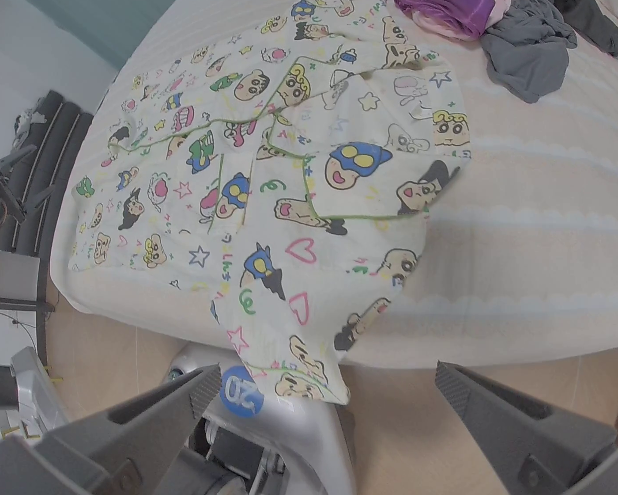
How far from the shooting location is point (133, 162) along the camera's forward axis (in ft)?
0.987

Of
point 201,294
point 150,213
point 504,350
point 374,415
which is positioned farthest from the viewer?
point 374,415

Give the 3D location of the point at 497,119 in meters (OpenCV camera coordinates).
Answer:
(0.189, -0.133, 0.171)

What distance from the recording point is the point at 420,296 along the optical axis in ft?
0.546

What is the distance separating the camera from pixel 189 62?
0.337 meters

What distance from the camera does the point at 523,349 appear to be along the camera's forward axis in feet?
0.442

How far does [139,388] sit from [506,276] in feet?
3.913

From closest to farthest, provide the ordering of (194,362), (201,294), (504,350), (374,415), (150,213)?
(504,350)
(201,294)
(150,213)
(194,362)
(374,415)

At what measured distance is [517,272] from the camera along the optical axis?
0.145 meters

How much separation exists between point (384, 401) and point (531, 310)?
517 mm

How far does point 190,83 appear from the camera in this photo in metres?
0.318

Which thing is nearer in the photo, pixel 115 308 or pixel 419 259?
pixel 419 259

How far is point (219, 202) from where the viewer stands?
0.228m

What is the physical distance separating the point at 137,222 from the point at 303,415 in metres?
0.408

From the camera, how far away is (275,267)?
18.8cm

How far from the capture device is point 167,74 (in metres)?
0.354

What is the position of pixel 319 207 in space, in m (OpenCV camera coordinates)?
(0.009, -0.033, 0.187)

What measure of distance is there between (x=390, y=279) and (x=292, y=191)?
110 millimetres

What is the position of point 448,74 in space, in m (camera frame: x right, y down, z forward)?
(0.139, -0.179, 0.175)

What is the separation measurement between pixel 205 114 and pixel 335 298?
281mm

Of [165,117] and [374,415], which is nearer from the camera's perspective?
[165,117]

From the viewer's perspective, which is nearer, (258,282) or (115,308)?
(258,282)

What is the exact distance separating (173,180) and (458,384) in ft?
1.085
